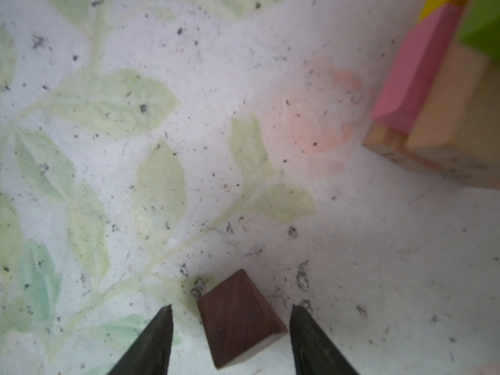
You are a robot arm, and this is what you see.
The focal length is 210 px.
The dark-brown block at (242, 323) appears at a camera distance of 9.1 centimeters.
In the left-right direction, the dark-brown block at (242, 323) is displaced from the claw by 0.6 centimeters right.
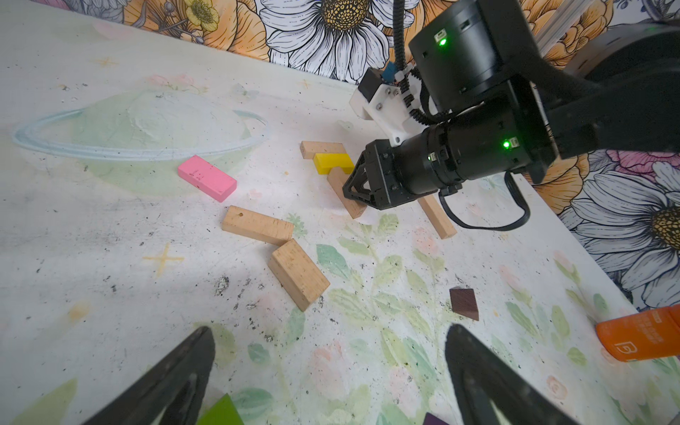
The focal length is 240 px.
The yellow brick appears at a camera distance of 37.3 centimeters.
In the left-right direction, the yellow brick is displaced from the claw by 0.3 centimeters left.
